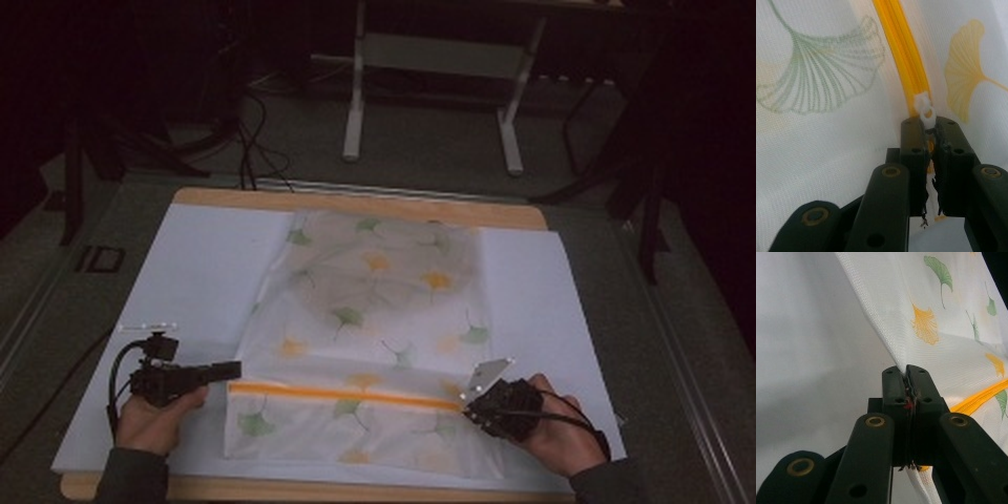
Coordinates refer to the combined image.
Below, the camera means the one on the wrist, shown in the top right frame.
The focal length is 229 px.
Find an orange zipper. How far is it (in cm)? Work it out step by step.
Position in the image: (901, 47)
Opposite edges: (893, 58), (916, 50)
Apparent span = sqrt((916 - 893)^2 + (58 - 50)^2) = 24 px
Physical span: about 1.1 cm
Distance = focal length * physical span / apparent span = 229 * 1.1 / 24 = 10.5 cm
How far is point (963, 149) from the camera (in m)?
0.08
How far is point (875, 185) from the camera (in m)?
0.07
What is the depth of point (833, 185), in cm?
10.8
